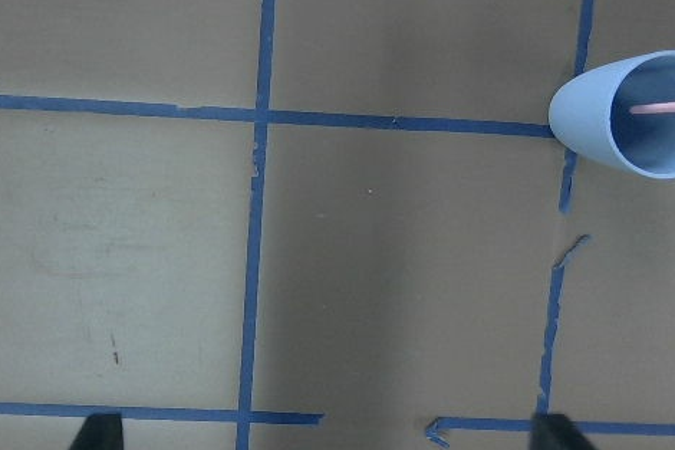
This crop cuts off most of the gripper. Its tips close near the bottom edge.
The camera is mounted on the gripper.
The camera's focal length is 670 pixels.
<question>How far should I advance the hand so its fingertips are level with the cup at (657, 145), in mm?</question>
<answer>312 millimeters</answer>
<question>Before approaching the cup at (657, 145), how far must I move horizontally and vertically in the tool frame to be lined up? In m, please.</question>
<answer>right 0.25 meters, up 0.05 meters</answer>
